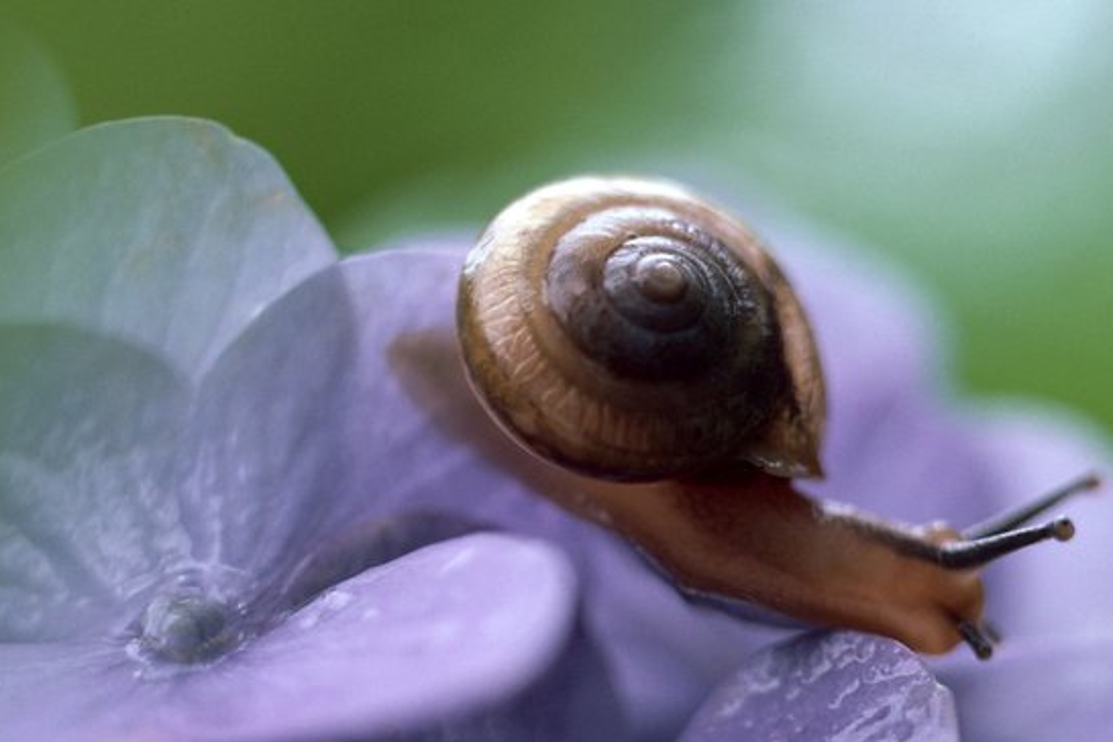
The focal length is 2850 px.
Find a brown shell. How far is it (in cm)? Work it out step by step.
Pixel: (639, 333)
Endpoints: (467, 259), (822, 418)
Size in the image = √((822 - 467)² + (418 - 259)²) = 389 px
Actual size ≈ 1.5 cm
Depth = focal length · actual size / size in the image = 2850 · 1.5 / 389 = 11.0 cm
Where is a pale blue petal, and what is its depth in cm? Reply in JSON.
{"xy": [125, 241], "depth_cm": 10.6}
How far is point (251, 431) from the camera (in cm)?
10.6
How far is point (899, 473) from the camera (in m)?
0.142
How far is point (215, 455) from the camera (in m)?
0.105
